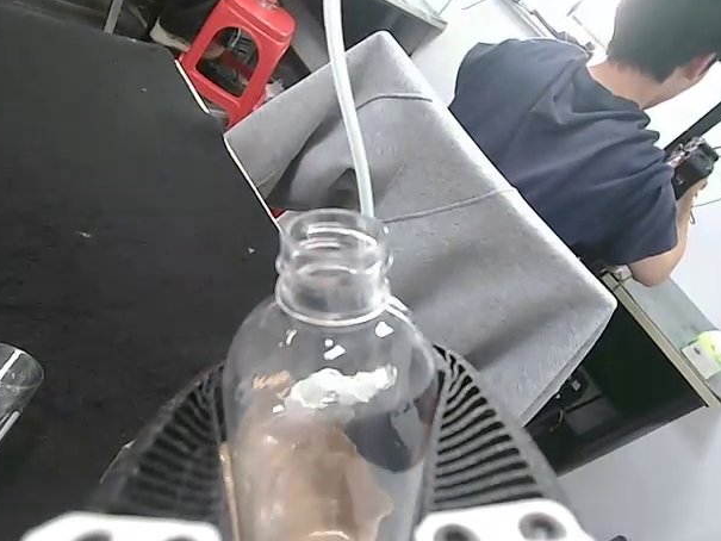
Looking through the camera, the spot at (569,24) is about 92.0 in away.
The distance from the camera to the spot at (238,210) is 23.5 in.
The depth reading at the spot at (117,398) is 15.1 in.
